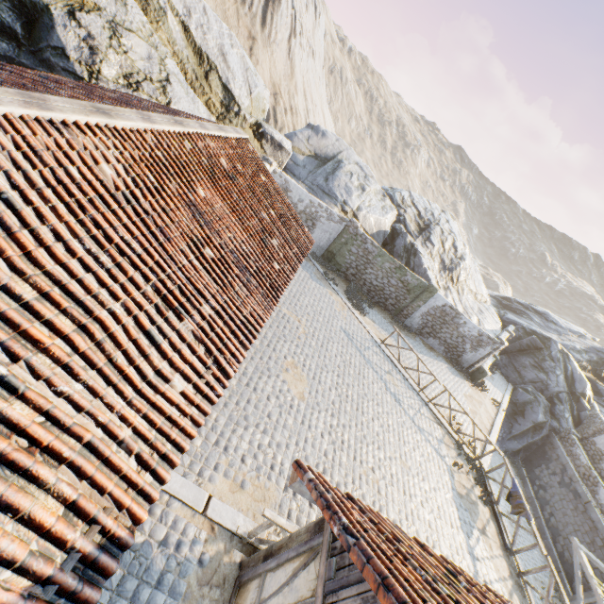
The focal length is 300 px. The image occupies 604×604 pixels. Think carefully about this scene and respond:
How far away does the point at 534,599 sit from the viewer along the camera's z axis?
46.9 feet

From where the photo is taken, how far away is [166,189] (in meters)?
5.26

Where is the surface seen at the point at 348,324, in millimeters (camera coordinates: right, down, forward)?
(2381, 1130, 15391)

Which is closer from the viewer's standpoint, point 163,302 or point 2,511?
point 2,511

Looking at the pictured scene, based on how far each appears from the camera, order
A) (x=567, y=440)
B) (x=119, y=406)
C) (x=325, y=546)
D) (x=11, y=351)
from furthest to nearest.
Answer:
(x=567, y=440) > (x=325, y=546) > (x=119, y=406) > (x=11, y=351)

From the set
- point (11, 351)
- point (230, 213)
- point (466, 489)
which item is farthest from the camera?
point (466, 489)

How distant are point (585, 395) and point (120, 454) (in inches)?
1329

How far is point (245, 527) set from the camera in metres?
6.09

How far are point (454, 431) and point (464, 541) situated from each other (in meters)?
4.81

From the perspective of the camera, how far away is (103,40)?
1005 cm

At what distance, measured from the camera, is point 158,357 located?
373 cm

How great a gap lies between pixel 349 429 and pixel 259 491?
4.05 meters

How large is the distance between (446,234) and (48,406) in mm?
29805

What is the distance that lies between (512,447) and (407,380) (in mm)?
15606

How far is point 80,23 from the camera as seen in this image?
31.5ft

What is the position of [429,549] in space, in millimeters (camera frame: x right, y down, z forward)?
(1839, 3563, 4344)

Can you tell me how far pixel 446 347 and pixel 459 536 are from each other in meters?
12.5

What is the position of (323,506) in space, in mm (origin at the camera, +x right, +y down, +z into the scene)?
(219, 2105, 3111)

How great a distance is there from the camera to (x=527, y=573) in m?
9.63

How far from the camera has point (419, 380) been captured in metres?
14.6

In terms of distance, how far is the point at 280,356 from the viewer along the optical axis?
34.4 feet

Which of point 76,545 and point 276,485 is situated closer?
point 76,545

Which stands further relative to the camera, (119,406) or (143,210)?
(143,210)
